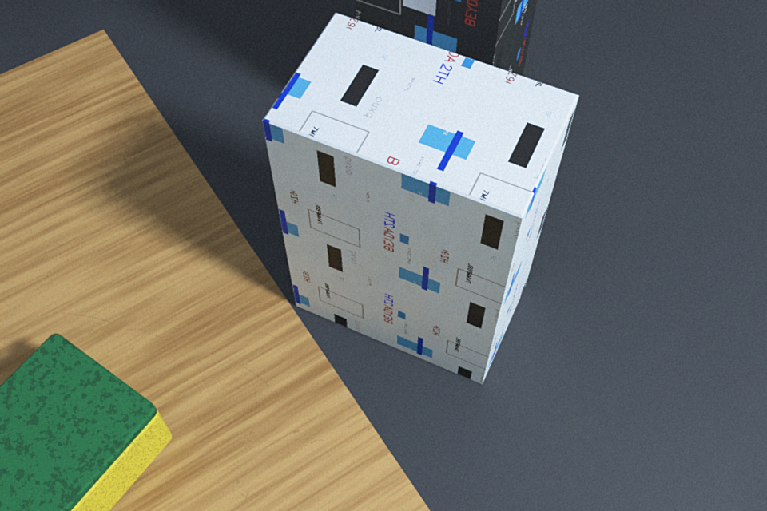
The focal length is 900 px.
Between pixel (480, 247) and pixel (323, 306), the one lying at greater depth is pixel (323, 306).
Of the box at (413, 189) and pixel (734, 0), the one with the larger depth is pixel (734, 0).
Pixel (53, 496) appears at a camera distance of 376 millimeters.
